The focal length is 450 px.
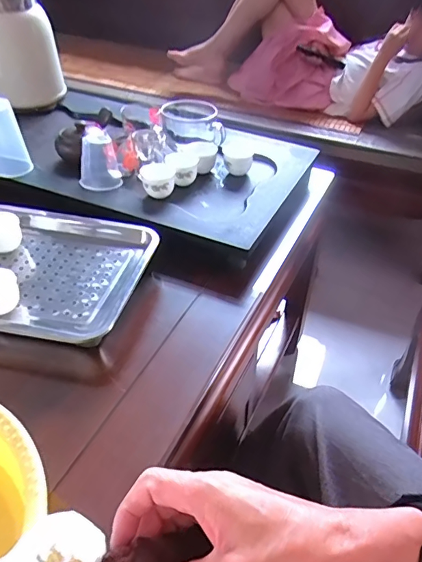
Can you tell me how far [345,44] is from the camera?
159.0cm

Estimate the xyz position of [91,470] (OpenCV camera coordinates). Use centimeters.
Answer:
(-12.5, 20.0, 48.2)

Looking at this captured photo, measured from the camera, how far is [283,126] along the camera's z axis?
1471mm

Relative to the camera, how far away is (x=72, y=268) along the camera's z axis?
66.7 centimetres

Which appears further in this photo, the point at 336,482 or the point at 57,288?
the point at 57,288

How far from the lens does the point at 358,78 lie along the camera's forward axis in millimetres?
1576

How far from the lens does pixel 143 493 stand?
0.286 metres

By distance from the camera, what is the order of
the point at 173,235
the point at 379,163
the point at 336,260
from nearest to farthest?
the point at 173,235 < the point at 379,163 < the point at 336,260

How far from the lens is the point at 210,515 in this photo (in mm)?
269

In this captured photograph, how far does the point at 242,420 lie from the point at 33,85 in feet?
2.730

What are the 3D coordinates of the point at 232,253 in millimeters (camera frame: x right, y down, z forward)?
(33, -41, 685)

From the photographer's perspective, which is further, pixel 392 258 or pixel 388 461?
pixel 392 258

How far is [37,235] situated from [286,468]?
0.510 meters

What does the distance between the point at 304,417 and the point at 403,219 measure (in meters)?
1.015

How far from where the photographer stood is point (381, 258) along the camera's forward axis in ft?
4.908

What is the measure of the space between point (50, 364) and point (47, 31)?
2.477 ft

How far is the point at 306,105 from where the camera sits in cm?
157.0

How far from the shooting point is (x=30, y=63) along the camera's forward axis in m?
1.023

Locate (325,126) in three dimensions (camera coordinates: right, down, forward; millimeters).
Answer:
(372, -496, 1464)

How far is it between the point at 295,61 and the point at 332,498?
1412mm

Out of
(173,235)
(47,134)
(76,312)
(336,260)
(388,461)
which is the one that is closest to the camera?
(388,461)

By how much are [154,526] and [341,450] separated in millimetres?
296

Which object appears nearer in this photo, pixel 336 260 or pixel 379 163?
pixel 379 163
